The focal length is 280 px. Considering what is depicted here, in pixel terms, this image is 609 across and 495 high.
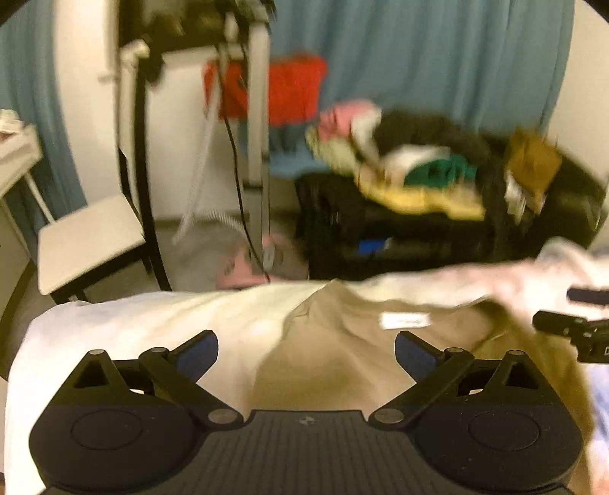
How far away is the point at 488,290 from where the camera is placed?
319 mm

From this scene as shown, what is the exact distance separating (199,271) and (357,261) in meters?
0.661

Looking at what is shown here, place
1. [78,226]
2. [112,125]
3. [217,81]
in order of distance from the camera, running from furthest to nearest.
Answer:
[112,125], [78,226], [217,81]

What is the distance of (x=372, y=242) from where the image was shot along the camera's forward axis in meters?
0.776

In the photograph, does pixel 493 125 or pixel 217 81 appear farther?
pixel 493 125

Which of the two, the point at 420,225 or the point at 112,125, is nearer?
the point at 420,225

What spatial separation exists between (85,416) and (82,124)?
1409 millimetres

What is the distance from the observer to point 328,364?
0.657ft

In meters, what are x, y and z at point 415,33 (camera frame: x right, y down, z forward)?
(0.451, -0.944, 0.798)

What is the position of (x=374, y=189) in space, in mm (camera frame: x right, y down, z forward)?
(200, -219, 787)

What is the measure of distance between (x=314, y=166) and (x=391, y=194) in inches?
10.57

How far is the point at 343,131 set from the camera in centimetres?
83.7

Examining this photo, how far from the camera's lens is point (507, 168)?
1103 mm

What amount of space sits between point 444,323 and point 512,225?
35.03 inches

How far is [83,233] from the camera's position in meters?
0.686

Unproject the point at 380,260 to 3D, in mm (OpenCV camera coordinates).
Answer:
(219, -15, 814)

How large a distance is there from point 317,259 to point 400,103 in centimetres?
79.7

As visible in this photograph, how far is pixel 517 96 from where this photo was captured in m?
1.009

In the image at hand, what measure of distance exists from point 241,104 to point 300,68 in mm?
183

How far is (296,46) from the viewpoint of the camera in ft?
2.628

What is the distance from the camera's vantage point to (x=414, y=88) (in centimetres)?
97.8

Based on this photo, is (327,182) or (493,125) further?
(493,125)

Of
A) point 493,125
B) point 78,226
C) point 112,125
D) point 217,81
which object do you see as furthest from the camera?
point 493,125
